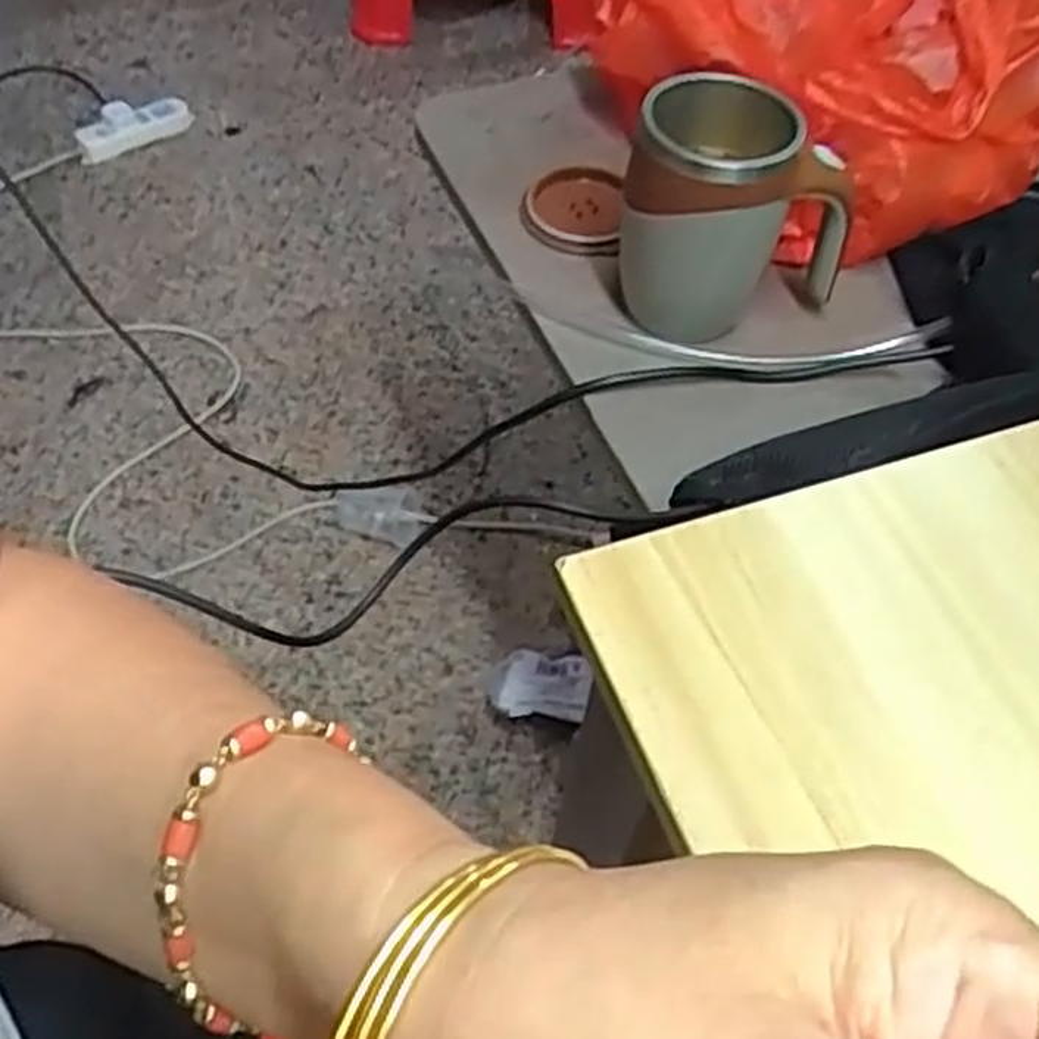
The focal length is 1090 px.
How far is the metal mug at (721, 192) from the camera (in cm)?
63.8
